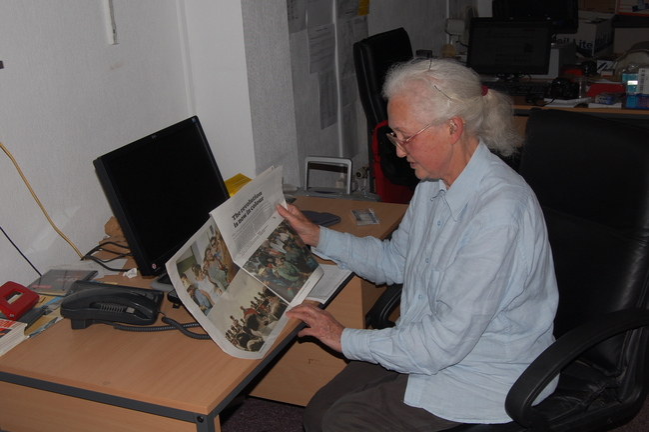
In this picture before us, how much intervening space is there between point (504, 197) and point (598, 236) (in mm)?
320

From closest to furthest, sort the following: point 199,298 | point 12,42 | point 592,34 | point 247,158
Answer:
point 199,298, point 12,42, point 247,158, point 592,34

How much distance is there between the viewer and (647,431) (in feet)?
6.22

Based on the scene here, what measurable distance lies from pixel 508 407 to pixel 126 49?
4.82 ft

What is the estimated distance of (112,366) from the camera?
1.23m

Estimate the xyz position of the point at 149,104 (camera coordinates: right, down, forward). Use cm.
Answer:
(-57, -36, 199)

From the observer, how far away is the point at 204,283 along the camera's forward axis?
1.27 meters

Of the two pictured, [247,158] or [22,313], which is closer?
[22,313]

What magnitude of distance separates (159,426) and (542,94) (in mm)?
2725

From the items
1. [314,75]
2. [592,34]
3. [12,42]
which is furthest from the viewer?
[592,34]

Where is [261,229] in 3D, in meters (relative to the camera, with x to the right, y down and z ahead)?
(-0.15, 0.03, 1.47)

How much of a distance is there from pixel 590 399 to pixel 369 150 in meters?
1.91

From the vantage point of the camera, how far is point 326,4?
9.48ft

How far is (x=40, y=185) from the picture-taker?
1619 millimetres

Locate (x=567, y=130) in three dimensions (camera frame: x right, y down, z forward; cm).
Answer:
(57, -20, 142)

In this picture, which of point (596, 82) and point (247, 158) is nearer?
point (247, 158)

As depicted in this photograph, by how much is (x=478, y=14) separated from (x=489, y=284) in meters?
4.65

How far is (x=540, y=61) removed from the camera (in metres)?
3.40

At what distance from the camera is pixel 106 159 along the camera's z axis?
1.34 metres

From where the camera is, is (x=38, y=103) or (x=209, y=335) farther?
(x=38, y=103)

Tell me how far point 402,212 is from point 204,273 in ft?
2.87

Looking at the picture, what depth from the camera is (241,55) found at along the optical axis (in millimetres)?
2031

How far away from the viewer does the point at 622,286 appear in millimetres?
1320
